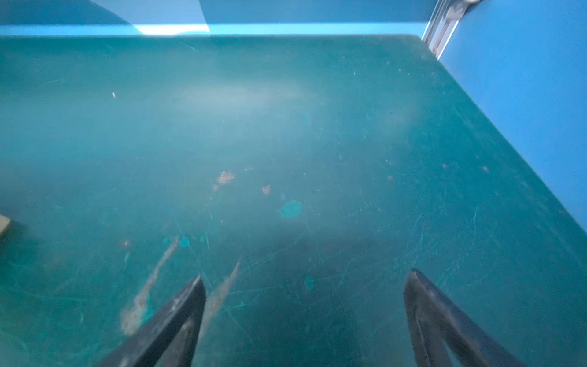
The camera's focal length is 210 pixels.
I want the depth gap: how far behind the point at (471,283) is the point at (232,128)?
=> Taking the point at (471,283) as the reference, the point at (232,128) is farther away by 8.9 centimetres.
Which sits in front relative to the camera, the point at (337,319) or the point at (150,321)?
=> Out of the point at (337,319) and the point at (150,321), closest to the camera is the point at (150,321).
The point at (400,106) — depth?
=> From the lens, the point at (400,106) is about 25.4 centimetres away.
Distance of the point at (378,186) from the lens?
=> In this image, the depth of the point at (378,186) is roughly 18.7 centimetres.
